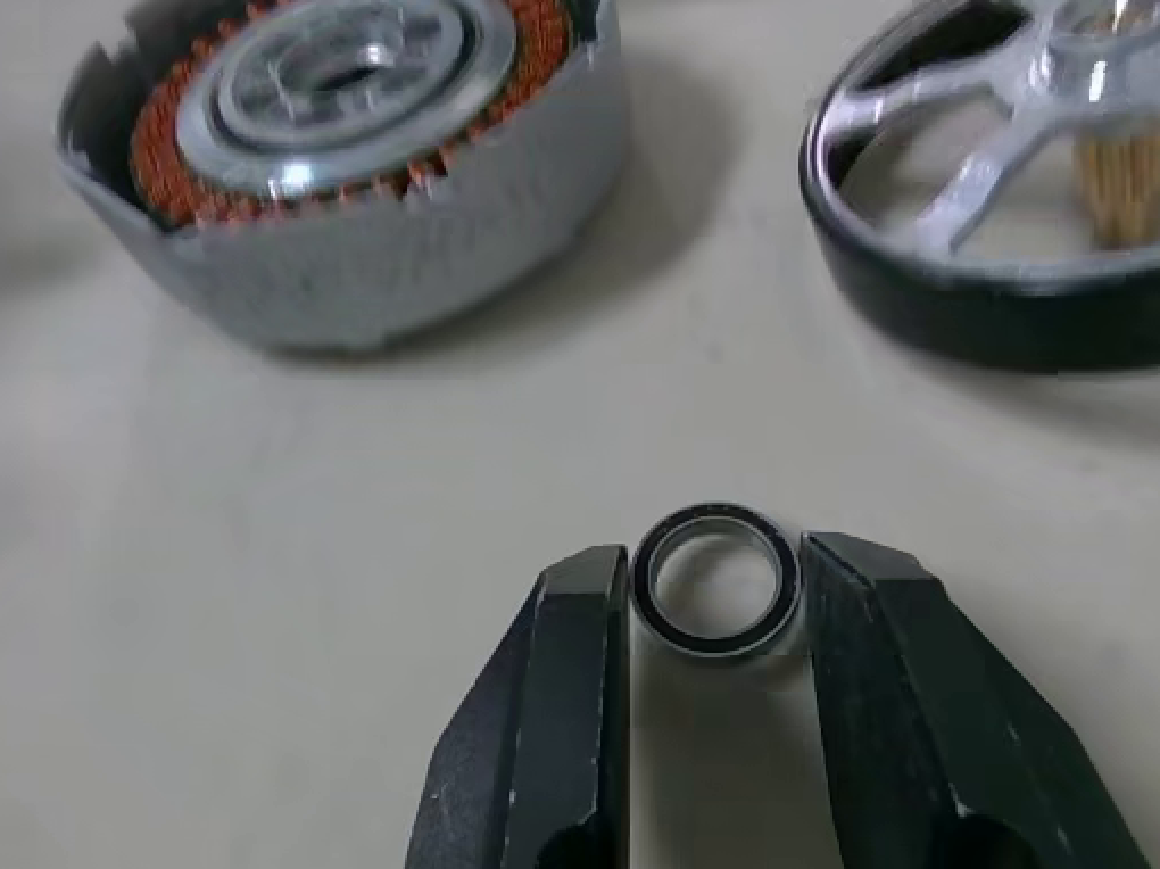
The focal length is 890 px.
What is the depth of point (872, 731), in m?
0.08
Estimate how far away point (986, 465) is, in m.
0.12
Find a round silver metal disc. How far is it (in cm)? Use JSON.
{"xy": [340, 87], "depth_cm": 15.3}
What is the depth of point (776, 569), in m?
0.11
